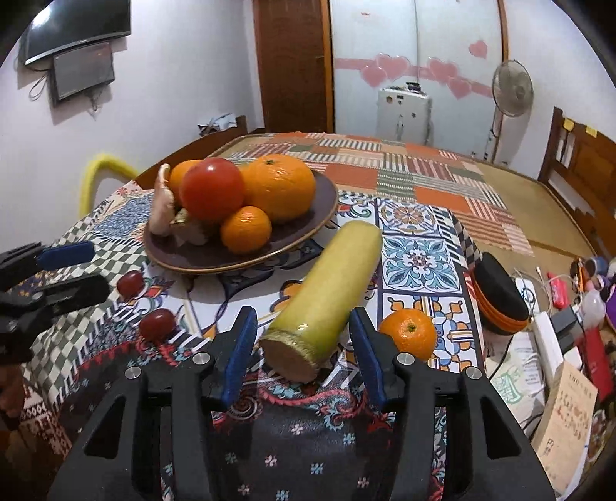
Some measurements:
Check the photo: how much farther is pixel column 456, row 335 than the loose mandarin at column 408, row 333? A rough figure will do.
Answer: 0.02 metres.
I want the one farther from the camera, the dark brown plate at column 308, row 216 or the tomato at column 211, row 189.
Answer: The dark brown plate.
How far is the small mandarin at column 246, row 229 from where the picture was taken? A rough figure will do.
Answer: 0.16 metres.
